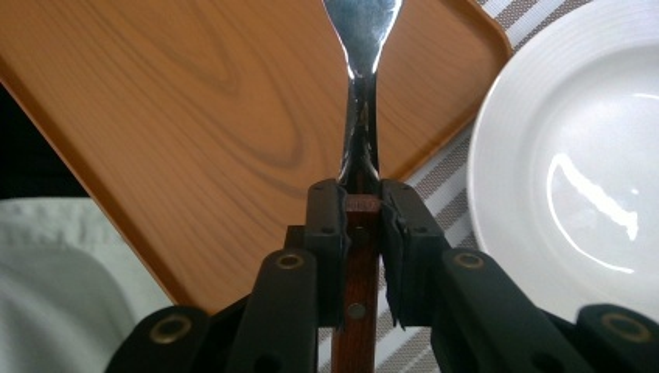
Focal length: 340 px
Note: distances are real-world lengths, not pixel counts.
Pixel 353,134 lies at a distance from pixel 552,149 of about 6.6 in.
In this image, the depth of pixel 353,134 is roughly 3.7 in.
In camera coordinates, pixel 656,198 has a depth of 7.8 in.
Looking through the camera, pixel 552,149 is about 8.0 in away.
Pixel 73,25 lies at a distance from pixel 131,24 of about 1.8 in.
In this photo, of pixel 572,75 and pixel 131,24, the more distant one is pixel 131,24.
The scene depth at pixel 73,25 is 9.7 in.
The depth of pixel 41,303 is 9.8 in.
